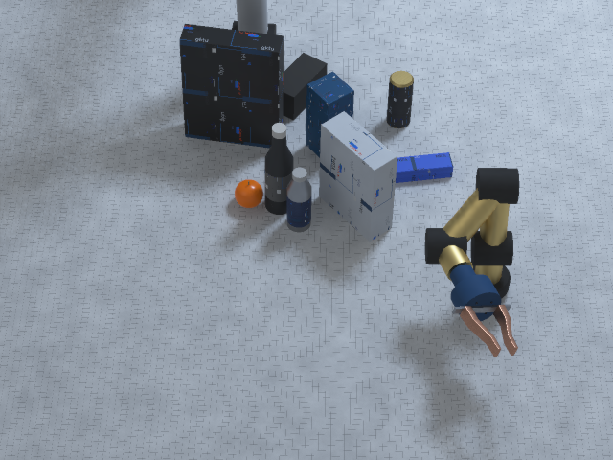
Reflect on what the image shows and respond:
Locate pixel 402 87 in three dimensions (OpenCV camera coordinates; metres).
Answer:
(0.208, -0.307, 3.543)

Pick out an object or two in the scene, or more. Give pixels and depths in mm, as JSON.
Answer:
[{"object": "box", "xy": [299, 81], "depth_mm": 3632}, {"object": "can", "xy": [399, 99], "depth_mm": 3569}]

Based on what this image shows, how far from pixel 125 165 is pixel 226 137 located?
0.228 meters

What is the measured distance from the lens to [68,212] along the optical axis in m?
3.467

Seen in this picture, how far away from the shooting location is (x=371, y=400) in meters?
3.160

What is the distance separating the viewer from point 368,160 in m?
3.276

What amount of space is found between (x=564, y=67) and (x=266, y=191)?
0.815 m

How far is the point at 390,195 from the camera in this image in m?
3.361

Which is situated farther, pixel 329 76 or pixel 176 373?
pixel 329 76

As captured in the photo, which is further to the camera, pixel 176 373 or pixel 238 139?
pixel 238 139

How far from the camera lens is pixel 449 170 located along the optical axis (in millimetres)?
3528

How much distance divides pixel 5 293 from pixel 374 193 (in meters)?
0.776

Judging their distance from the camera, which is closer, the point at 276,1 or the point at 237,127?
the point at 237,127

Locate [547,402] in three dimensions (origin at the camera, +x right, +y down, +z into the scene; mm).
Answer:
(465, 333, 3161)

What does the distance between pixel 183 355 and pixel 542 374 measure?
0.705 metres

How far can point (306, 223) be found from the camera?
3.425 m

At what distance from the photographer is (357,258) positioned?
11.136 ft

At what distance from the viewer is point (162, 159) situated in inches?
140.60
